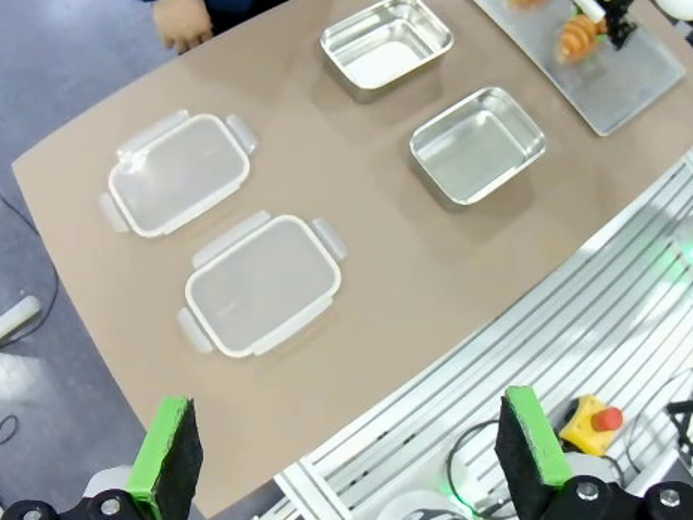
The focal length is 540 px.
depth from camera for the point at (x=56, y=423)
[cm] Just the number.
143.5
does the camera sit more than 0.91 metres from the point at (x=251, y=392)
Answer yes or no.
no
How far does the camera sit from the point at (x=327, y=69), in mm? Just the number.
800
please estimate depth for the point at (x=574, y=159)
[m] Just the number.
0.794
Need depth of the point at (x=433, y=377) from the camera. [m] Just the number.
0.817
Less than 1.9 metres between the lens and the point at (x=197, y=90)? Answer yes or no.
yes
